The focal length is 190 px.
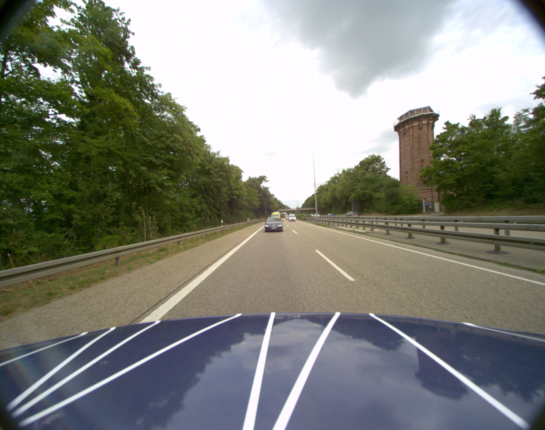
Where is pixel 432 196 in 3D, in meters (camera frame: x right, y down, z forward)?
(35.41, -4.56, 42.60)

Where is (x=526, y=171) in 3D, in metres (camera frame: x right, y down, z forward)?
(22.23, -4.06, 16.82)

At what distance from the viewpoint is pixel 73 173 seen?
762 centimetres

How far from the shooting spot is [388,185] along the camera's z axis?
3988cm

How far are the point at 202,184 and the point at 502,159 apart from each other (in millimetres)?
33342

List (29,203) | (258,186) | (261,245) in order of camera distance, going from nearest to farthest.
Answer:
(29,203)
(261,245)
(258,186)

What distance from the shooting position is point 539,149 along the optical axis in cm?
1542

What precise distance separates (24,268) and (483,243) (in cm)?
1497

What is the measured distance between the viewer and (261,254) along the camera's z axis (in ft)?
27.2

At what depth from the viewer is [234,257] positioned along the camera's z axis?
790cm

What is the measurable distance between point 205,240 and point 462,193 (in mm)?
31316

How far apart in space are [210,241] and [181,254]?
4.15 m

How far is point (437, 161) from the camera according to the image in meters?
23.9

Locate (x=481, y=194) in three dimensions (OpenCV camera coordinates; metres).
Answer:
(24.89, -2.69, 22.89)

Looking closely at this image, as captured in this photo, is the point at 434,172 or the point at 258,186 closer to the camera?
the point at 434,172

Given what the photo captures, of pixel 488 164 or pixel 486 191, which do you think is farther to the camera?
pixel 486 191

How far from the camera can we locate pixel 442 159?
85.2 feet

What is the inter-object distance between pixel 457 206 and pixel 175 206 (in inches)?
1363

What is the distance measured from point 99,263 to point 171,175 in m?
8.12

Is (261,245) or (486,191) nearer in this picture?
(261,245)

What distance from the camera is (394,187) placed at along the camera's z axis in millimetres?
39136

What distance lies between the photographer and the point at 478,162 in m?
22.1

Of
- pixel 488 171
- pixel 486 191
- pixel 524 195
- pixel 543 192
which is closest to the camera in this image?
pixel 543 192
